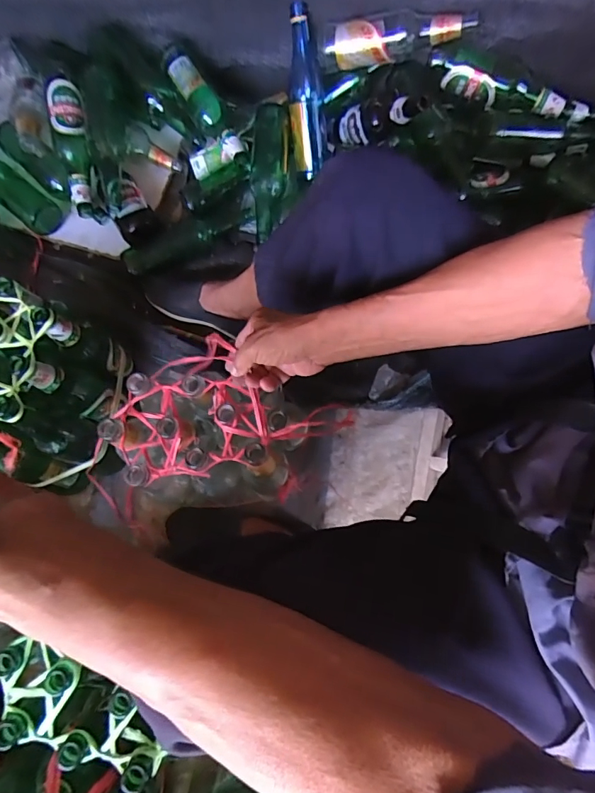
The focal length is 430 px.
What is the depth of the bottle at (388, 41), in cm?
73.1
